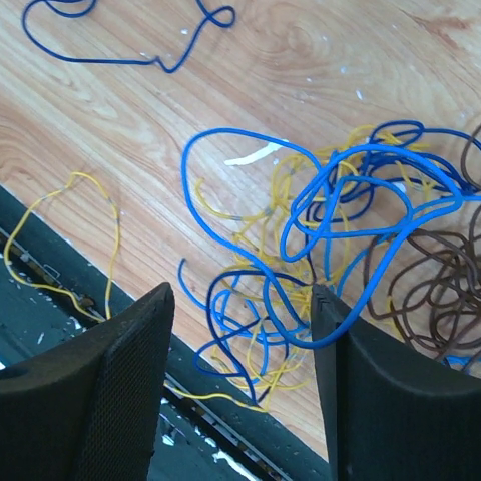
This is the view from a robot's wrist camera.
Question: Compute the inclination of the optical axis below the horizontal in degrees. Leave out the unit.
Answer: 69

